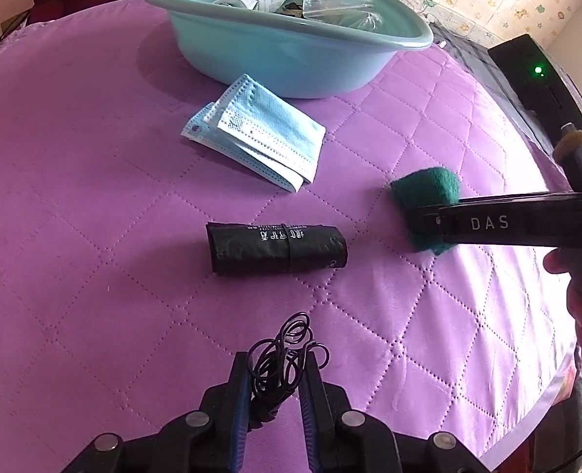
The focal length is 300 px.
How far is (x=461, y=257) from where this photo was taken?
212 millimetres

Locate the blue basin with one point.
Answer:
(277,54)

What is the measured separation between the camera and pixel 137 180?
184 millimetres

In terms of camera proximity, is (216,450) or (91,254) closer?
(216,450)

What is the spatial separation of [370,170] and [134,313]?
0.645 ft

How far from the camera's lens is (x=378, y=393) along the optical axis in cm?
15.8

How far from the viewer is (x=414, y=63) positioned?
1.150 feet

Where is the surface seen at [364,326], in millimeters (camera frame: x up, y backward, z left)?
(-54, -175, -46)

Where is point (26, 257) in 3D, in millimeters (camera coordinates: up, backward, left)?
(-6, -141, 174)

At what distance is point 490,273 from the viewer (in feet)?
0.700

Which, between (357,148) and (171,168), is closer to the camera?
(171,168)

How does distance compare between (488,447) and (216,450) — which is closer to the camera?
(216,450)

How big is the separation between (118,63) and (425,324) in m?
0.365

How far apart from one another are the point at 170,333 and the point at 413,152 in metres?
0.246

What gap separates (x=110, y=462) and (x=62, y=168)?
0.695ft

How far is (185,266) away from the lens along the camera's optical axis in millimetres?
167

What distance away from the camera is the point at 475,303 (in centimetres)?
19.8

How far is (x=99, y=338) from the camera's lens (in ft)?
0.446
